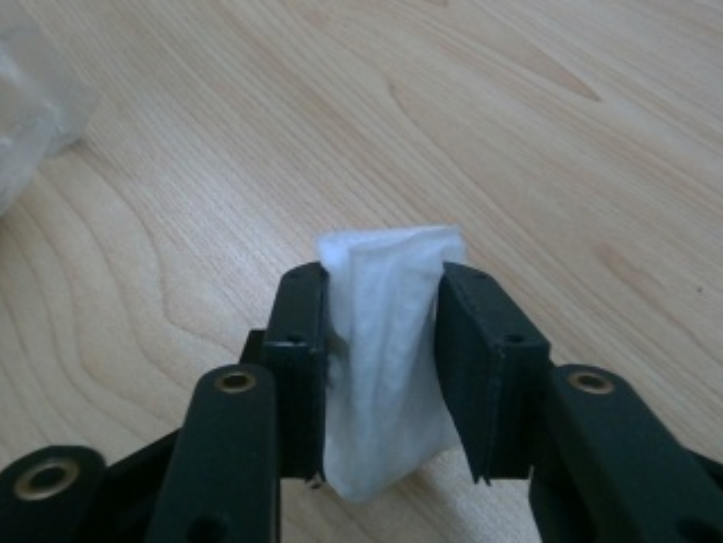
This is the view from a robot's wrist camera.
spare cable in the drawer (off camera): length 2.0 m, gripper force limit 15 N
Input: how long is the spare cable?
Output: 2.0 m
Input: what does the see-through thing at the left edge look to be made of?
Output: It looks like clear plastic.
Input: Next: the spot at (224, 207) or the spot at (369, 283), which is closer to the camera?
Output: the spot at (369, 283)
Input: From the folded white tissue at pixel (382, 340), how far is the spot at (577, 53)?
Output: 15.8 cm
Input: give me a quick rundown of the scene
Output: A black two-jaw gripper is holding a soft, folded white item between its fingers. Below it is a light surface with a wood-grain pattern. Part of a clear, shiny plastic-looking item shows at the left edge.
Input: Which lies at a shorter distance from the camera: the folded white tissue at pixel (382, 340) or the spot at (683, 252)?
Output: the folded white tissue at pixel (382, 340)
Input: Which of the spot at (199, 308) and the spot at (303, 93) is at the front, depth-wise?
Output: the spot at (199, 308)
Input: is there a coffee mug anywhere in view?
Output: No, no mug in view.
